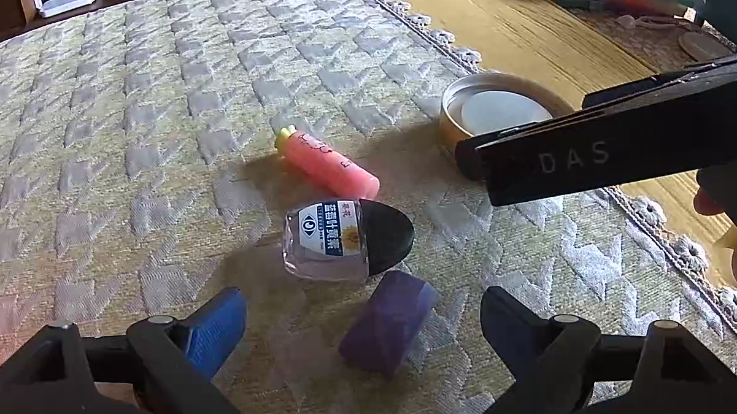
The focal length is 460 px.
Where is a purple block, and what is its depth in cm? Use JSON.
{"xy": [384, 330], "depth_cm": 14.8}
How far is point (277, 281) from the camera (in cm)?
17.9
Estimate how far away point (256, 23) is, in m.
0.36
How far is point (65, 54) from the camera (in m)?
0.33
